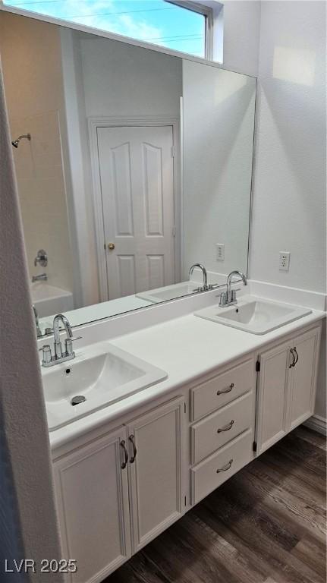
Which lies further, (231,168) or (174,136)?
(231,168)

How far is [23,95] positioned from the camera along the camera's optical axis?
1430mm

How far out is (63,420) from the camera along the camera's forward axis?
3.76ft

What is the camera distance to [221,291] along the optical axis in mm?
2381

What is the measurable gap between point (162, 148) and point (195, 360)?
3.54 ft

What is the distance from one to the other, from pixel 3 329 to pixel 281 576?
158 cm

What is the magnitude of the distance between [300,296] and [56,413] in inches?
64.5

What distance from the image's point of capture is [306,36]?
2006mm

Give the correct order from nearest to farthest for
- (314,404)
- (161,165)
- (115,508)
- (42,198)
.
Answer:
(115,508) < (42,198) < (161,165) < (314,404)

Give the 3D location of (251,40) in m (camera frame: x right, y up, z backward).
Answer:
(0.51, 1.45, -2.18)

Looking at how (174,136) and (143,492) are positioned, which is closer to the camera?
(143,492)

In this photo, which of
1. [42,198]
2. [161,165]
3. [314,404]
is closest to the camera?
[42,198]

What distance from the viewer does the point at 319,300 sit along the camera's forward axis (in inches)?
86.0

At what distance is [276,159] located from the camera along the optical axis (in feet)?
7.43

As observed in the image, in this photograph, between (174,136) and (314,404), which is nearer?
(174,136)

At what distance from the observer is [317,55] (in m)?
1.98

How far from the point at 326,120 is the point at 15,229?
6.51ft

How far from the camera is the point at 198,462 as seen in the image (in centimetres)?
156

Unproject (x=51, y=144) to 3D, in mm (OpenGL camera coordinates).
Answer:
(-464, 607, -1553)

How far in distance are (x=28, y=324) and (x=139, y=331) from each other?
52.7 inches

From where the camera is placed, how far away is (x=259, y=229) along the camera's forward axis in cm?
244

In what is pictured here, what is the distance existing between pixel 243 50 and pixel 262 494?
2.43 metres

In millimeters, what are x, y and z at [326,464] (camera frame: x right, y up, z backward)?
(911, -968, -2098)
